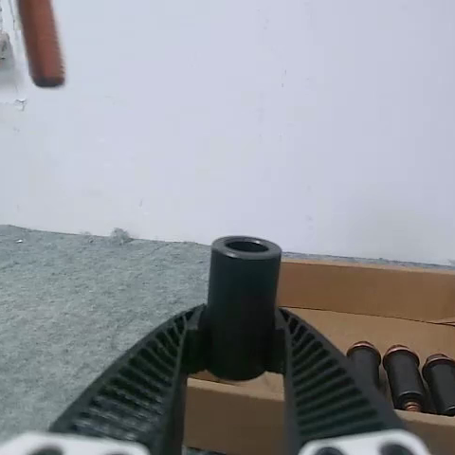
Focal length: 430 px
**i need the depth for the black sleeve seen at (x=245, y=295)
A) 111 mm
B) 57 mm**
A

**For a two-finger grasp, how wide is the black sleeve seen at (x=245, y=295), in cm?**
1.9 cm

